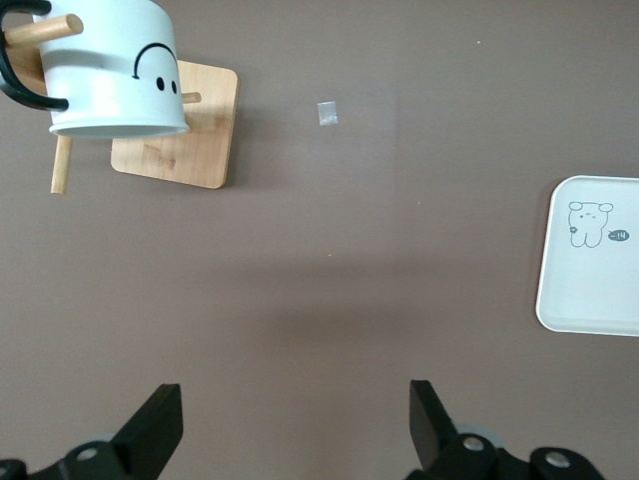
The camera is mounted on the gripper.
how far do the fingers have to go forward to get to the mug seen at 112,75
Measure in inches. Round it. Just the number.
4

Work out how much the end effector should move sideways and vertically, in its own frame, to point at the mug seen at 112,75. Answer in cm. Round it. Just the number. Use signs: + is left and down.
(+13, -16)

